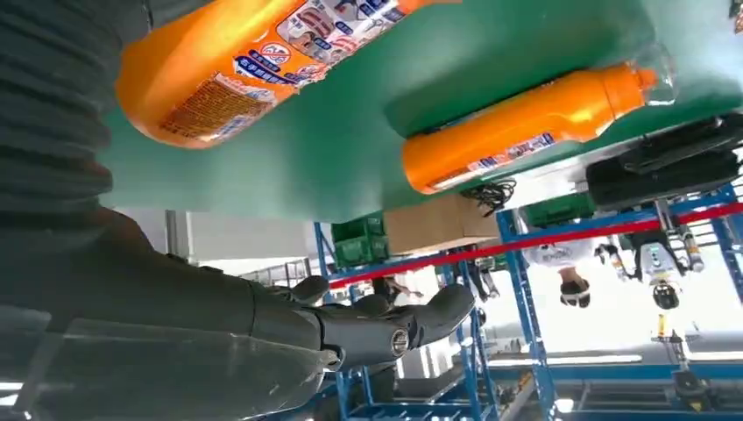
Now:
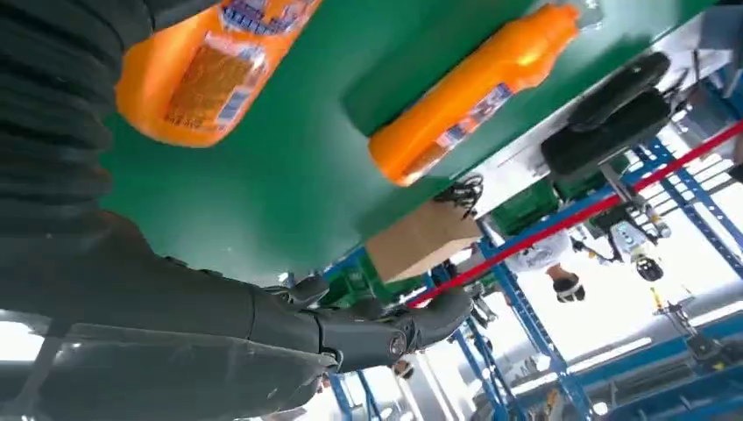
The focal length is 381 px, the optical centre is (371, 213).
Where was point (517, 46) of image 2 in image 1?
[575, 103]
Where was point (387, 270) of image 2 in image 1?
[397, 244]
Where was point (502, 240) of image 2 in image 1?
[526, 229]
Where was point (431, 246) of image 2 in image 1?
[444, 238]
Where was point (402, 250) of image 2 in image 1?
[416, 230]
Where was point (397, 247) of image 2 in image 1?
[412, 226]
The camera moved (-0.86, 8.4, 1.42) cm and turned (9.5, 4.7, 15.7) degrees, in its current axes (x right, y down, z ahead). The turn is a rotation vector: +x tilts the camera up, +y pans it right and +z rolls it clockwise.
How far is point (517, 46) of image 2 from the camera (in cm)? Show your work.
Match in image 1: (575, 103)
Lens distortion: small
Without the rotation = (575, 103) rotated by (-9.5, -4.7, -15.7) degrees = (503, 128)
Parallax in y = 128 - 46 = 82 px
Pixels from centre = 128 - 213 = -85 px
Depth = (focal length × move down - pixels from centre × move ahead) / parallax = (381 × 8.4 - (-85) × 1.42) / 82 = (3200.4 - (-120.7)) / 82 = 3321.1 / 82 = 40.5 cm
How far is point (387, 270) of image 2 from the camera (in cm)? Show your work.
Match in image 1: (397, 244)
Lens distortion: small
Without the rotation = (397, 244) rotated by (-9.5, -4.7, -15.7) degrees = (383, 304)
Parallax in y = 304 - 270 = 34 px
Pixels from centre = 304 - 213 = 91 px
Depth = (focal length × move down - pixels from centre × move ahead) / parallax = (381 × 8.4 - 91 × 1.42) / 34 = (3200.4 - 129.22) / 34 = 3071.18 / 34 = 90.3 cm
